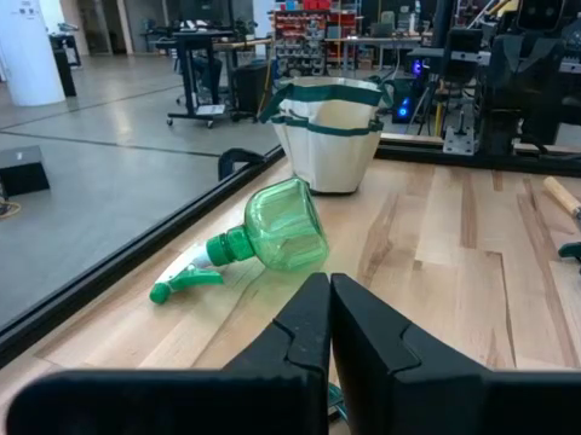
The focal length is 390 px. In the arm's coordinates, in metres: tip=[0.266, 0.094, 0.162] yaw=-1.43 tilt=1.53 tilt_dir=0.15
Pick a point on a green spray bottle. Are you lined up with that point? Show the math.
Green spray bottle: pixel (279, 236)
Going straight down, the gripper lands: below the picture
Error right in the picture ≈ -0.028 m
Error up in the picture ≈ 0.243 m
Picture right, in the arm's axes = (cos(yaw), sin(yaw)) = (cos(-1.43), sin(-1.43)) = (0.140, -0.990)
Picture up, in the arm's axes = (-sin(yaw), cos(yaw)) = (0.990, 0.140)
Move = error right · picture right + error up · picture up = -0.028 · (0.140, -0.990) + 0.243 · (0.990, 0.140) = (0.237, 0.062) m
Goal = tip + move = (0.266, 0.094) + (0.237, 0.062) = (0.503, 0.156) m
Distance to move = √(0.237² + 0.062²) = 0.245 m
Lined up (within 0.02 m)? 0.245 ≥ 0.02, so no
